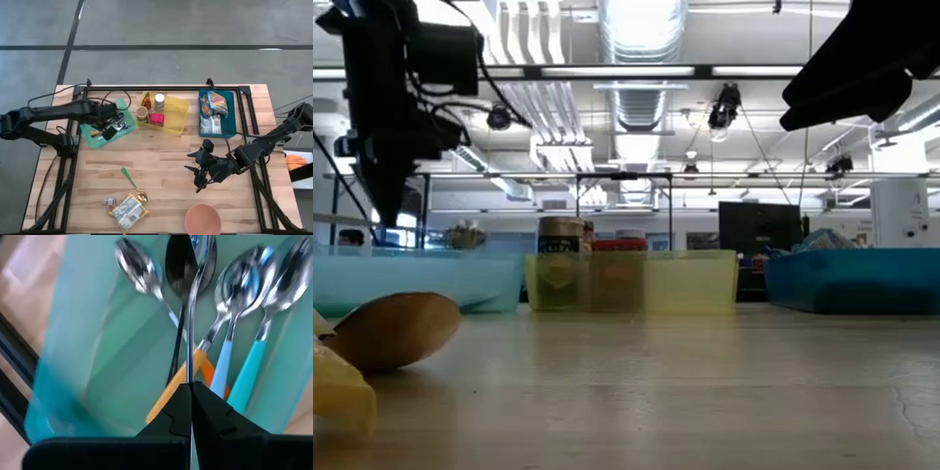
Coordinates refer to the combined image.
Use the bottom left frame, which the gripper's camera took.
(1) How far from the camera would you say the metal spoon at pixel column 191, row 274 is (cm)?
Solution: 18.2
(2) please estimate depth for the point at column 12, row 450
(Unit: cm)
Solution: 28.5
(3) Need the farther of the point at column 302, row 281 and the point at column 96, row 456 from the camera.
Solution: point at column 302, row 281
